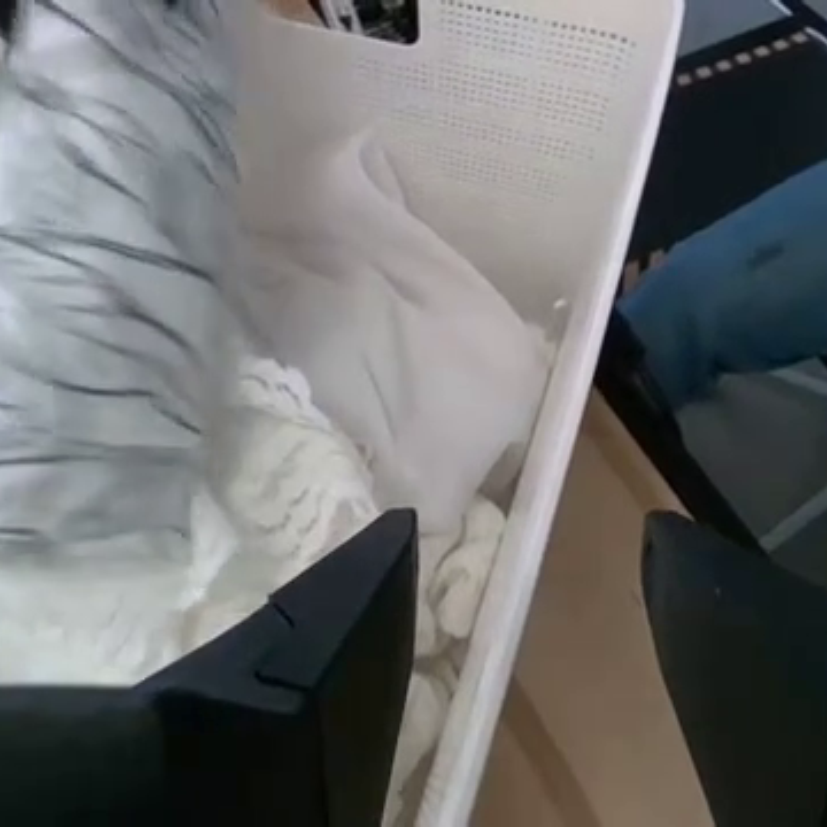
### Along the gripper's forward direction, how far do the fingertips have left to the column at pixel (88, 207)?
13.4 cm

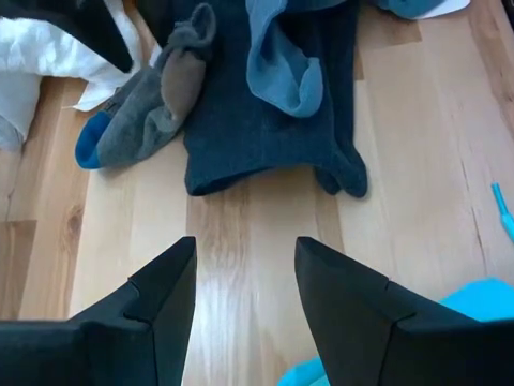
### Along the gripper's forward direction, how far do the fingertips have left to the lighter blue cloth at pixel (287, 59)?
11.7 cm

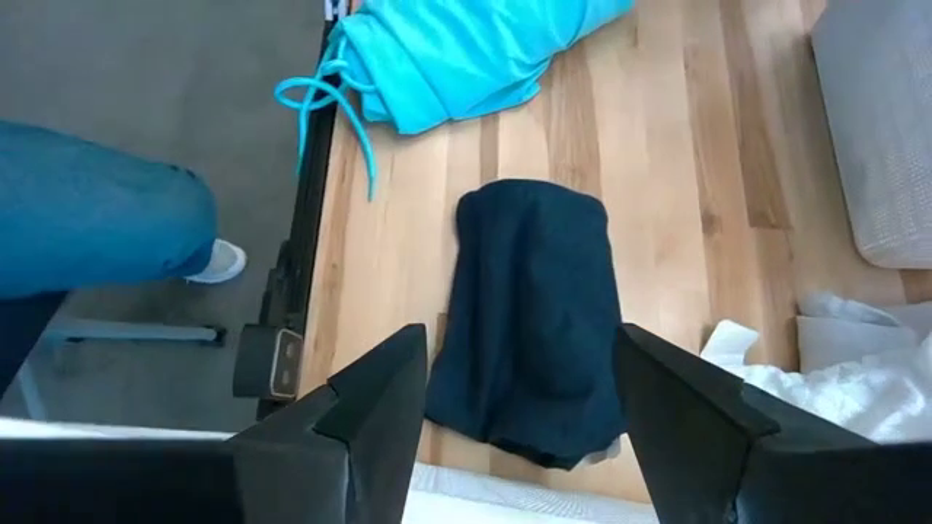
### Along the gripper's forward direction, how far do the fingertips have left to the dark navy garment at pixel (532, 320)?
18.6 cm

